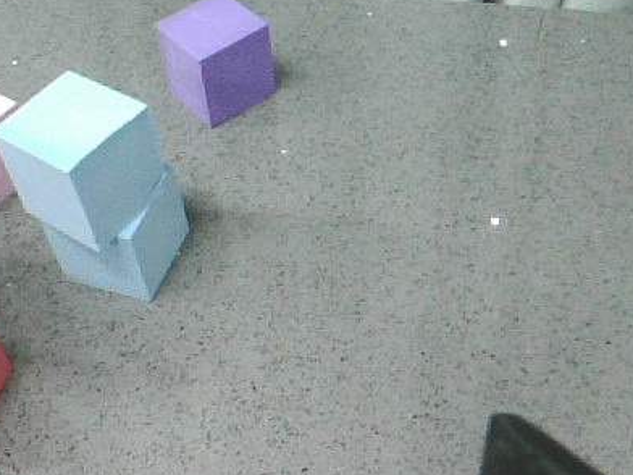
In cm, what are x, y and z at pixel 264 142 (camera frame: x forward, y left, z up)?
(56.5, 3.7, 6.7)

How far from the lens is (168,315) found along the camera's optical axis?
46.7cm

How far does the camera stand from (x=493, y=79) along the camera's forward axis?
1.970 ft

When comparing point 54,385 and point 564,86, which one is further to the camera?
point 564,86

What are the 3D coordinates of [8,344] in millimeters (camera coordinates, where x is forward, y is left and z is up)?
(455, 182, -64)

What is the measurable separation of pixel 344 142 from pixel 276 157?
0.049 m

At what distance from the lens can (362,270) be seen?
486mm

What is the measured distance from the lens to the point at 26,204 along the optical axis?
43.5 cm

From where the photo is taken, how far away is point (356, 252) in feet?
1.625

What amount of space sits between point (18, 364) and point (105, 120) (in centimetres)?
15.5

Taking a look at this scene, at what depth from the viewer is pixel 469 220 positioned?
0.511 m

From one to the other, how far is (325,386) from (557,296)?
144 millimetres

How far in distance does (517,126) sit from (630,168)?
0.250ft

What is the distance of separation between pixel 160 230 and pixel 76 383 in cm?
10.1

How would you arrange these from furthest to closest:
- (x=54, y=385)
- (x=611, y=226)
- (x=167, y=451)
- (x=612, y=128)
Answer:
(x=612, y=128)
(x=611, y=226)
(x=54, y=385)
(x=167, y=451)

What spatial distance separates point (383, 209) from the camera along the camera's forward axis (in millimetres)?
519

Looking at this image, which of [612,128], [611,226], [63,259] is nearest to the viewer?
[63,259]

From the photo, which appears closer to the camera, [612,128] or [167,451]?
[167,451]

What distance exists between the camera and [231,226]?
0.513 metres

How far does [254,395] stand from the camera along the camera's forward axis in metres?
0.430

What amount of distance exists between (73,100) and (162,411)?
173mm

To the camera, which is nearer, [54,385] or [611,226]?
[54,385]

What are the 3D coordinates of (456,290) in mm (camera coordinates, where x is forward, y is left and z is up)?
(475, -81, -31)
